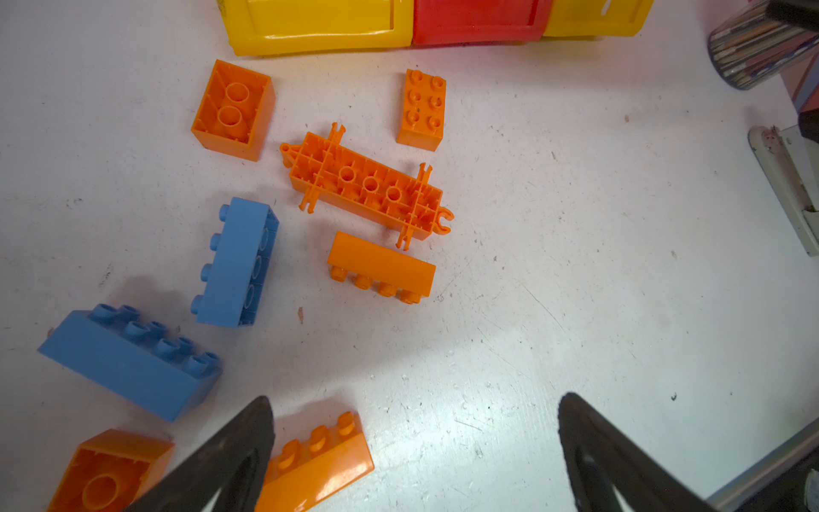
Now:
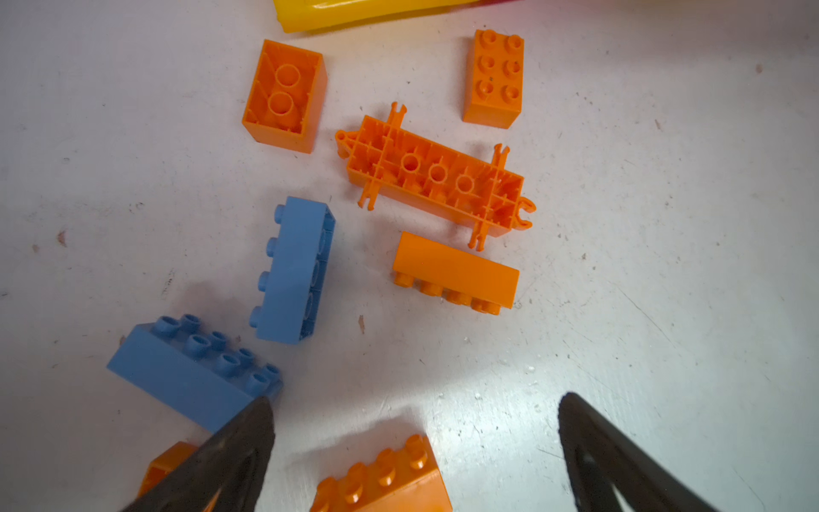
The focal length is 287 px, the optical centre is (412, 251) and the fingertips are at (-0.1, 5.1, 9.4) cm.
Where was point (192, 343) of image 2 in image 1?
[131, 328]
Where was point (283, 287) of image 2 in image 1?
[225, 277]
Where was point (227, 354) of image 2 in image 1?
[167, 340]
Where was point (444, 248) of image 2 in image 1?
[375, 247]
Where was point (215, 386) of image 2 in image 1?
[155, 368]
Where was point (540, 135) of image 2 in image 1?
[461, 158]
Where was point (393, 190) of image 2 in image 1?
[331, 196]
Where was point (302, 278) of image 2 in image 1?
[243, 270]
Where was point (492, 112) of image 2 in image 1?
[420, 136]
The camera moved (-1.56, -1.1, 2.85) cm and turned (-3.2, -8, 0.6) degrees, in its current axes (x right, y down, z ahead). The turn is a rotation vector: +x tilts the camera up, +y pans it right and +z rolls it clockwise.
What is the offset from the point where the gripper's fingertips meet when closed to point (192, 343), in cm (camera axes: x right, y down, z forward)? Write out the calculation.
In image 1: (131, 328)
Lens distortion: small
Corrected for the turn = (131, 328) rotated by (3.2, 8, -0.6) degrees = (204, 306)
Parallax in y = 306 - 343 = -37 px
Pixels from centre = 306 - 251 = 55 px
Depth = (focal length * move down - pixels from centre * move ahead) / parallax = (287 * (-1.1) - 55 * 2.85) / (-37) = (-315.7 - 156.75) / (-37) = -472.45 / (-37) = 12.8 cm
Right of the camera: about -9.8 cm
Down from the camera: about 3.8 cm
Offset = (right, down, depth) - fingertips = (-9.8, 3.8, 12.8) - (-0.1, 5.1, 9.4) = (-9.7, -1.3, 3.4) cm
Between the fingers? no
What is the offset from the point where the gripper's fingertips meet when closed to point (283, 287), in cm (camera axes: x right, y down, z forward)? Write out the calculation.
In image 1: (225, 277)
Lens distortion: small
Corrected for the turn = (225, 277) rotated by (3.2, 8, -0.6) degrees = (278, 261)
Parallax in y = 261 - 287 = -26 px
Pixels from centre = 261 - 251 = 10 px
Depth = (focal length * move down - pixels from centre * move ahead) / parallax = (287 * (-1.1) - 10 * 2.85) / (-26) = (-315.7 - 28.5) / (-26) = -344.2 / (-26) = 13.2 cm
Right of the camera: about -5.9 cm
Down from the camera: about 1.5 cm
Offset = (right, down, depth) - fingertips = (-5.9, 1.5, 13.2) - (-0.1, 5.1, 9.4) = (-5.8, -3.6, 3.8) cm
Between the fingers? no
